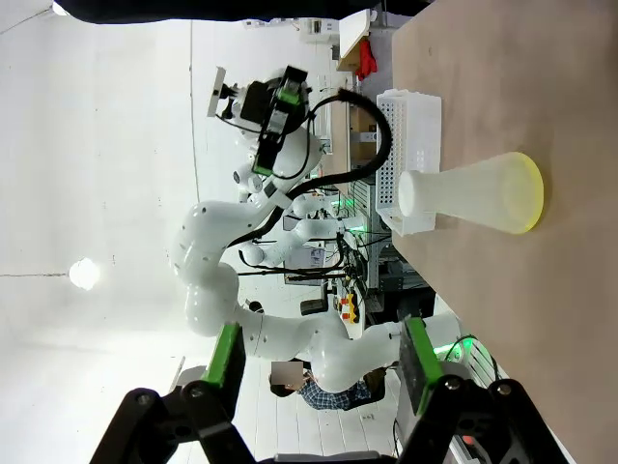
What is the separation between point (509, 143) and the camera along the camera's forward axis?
41.3 cm

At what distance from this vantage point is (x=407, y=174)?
37.2 centimetres

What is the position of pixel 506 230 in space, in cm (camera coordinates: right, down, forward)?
(25.5, -1.1, 40.8)

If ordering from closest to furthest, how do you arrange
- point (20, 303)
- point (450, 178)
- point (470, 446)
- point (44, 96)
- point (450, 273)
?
point (450, 178) < point (450, 273) < point (470, 446) < point (44, 96) < point (20, 303)

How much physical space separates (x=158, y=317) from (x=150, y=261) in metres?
0.71

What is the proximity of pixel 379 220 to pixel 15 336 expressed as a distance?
4604 millimetres

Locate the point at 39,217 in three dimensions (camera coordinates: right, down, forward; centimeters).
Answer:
(-350.4, -28.2, 355.7)

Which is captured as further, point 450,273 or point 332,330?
point 332,330

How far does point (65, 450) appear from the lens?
2049 mm

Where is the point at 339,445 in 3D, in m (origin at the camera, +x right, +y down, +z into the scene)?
(0.225, 1.621, 2.426)

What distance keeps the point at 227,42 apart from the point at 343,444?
13.636ft

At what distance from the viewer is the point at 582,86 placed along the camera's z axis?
25.8cm

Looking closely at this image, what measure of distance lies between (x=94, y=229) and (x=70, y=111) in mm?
1503

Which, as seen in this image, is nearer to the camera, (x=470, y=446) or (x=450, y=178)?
(x=450, y=178)

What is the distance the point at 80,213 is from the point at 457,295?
14.535 ft

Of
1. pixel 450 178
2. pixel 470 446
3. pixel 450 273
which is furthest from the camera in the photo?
pixel 470 446

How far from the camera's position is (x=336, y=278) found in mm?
2538

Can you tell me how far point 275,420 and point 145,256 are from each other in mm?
2616

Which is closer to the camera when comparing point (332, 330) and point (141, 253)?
point (332, 330)

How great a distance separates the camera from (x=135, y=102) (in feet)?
11.40

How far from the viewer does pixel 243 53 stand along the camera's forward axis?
3.55 m

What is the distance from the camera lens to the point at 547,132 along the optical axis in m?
0.33

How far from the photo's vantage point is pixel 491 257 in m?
0.48
